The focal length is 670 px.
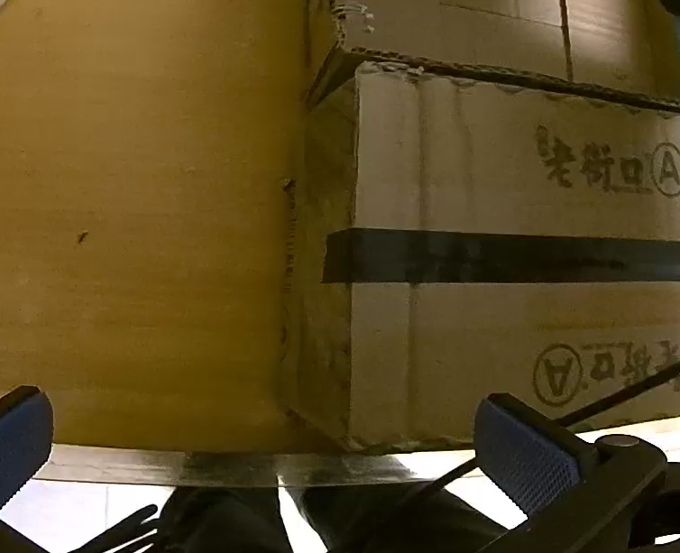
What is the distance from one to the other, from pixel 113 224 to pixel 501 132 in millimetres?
167

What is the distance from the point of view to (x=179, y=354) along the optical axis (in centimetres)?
28.7

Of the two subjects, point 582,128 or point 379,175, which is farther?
point 582,128

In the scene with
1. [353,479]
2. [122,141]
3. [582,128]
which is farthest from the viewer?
[353,479]

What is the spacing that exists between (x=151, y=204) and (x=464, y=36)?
0.584ft

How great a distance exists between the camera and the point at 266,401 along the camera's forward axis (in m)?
0.297

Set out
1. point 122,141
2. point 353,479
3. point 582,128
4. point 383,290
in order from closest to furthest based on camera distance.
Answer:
point 383,290
point 582,128
point 122,141
point 353,479

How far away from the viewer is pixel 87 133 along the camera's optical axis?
277 mm

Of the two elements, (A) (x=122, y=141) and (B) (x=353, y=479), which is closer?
(A) (x=122, y=141)

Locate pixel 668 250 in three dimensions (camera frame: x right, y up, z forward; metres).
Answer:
(0.140, 0.009, 0.260)

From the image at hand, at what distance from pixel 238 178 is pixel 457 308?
12.2cm

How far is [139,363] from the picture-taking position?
0.925 ft

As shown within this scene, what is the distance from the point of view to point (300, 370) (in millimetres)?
267

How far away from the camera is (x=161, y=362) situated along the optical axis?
0.285 m

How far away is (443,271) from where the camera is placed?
22.8 cm

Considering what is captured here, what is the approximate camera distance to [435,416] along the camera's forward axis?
226 millimetres

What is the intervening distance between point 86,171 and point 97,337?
0.073m

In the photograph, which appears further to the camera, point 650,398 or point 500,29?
point 500,29

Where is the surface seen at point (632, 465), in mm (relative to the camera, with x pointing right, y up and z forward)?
(43, -28, 89)

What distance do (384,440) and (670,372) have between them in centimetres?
13.3

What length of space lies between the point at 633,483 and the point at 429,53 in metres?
0.273

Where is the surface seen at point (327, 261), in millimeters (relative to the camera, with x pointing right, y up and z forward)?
(-4, 5, 241)

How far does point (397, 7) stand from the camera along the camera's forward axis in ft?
1.032
